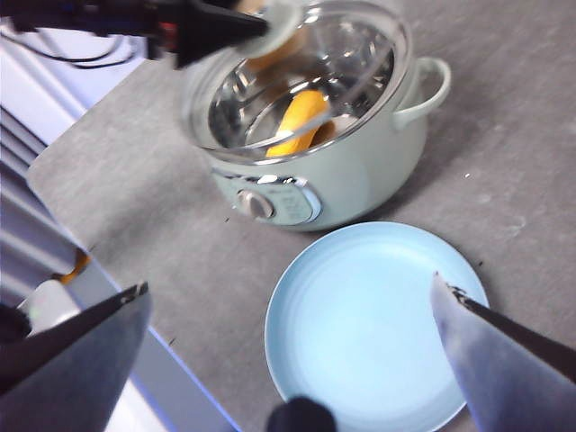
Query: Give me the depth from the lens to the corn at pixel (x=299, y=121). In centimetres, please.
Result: roughly 45.4 cm
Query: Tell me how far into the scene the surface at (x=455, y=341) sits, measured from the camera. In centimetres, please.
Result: roughly 11.7 cm
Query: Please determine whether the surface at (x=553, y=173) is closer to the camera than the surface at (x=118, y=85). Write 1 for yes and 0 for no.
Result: 1
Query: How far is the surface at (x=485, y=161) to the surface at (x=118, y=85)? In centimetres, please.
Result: roughly 71.0 cm
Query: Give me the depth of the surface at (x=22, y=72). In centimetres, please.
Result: roughly 124.0 cm
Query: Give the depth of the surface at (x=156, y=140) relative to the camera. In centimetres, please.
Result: roughly 67.5 cm
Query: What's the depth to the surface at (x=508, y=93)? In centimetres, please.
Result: roughly 48.4 cm
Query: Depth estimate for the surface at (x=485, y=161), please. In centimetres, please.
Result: roughly 44.3 cm
